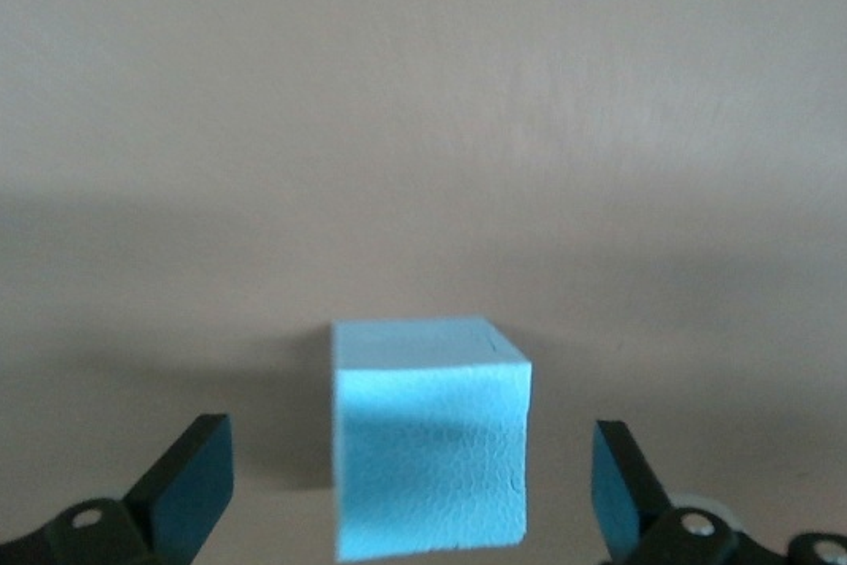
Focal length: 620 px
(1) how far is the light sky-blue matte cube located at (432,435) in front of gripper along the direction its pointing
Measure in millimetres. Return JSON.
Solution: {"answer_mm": 7}
